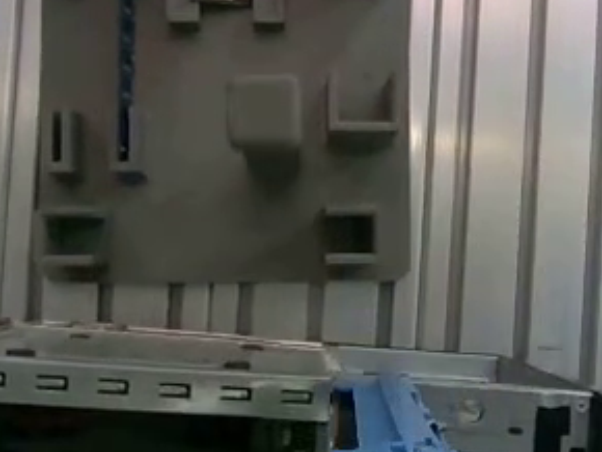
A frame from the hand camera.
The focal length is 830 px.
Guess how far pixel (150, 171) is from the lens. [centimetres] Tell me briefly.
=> Pixel (150, 171) lies at roughly 46.8 centimetres from the camera.
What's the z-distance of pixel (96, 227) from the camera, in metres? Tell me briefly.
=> The distance from the camera to pixel (96, 227) is 0.451 metres.
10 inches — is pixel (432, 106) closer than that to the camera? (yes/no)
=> no
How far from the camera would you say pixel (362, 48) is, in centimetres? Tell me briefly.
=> Pixel (362, 48) has a depth from the camera of 47.3 centimetres.
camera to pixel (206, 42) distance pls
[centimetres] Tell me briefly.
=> Pixel (206, 42) is at a depth of 47.4 centimetres.
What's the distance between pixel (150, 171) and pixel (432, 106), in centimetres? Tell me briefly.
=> The distance from pixel (150, 171) to pixel (432, 106) is 16.6 centimetres.
